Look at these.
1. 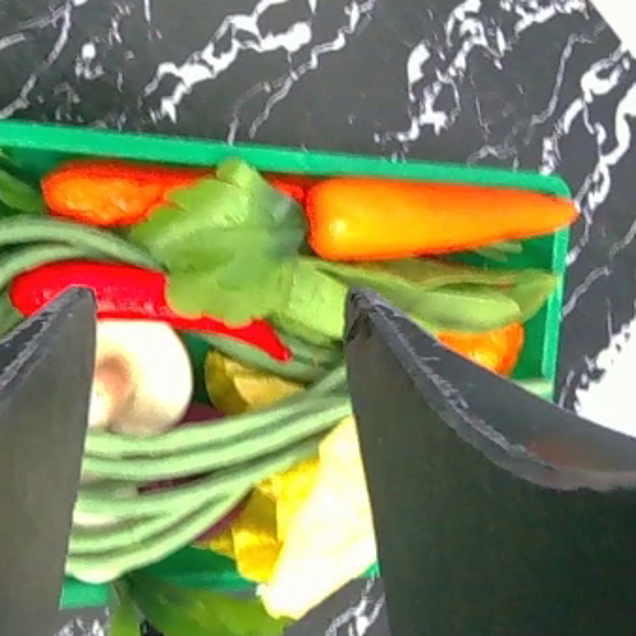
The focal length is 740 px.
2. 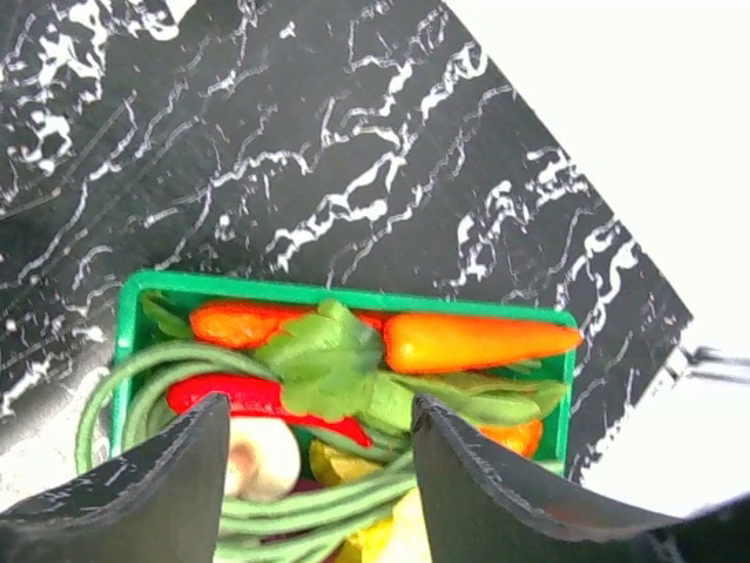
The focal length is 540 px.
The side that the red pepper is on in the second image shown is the left.
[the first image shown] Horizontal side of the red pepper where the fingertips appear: right
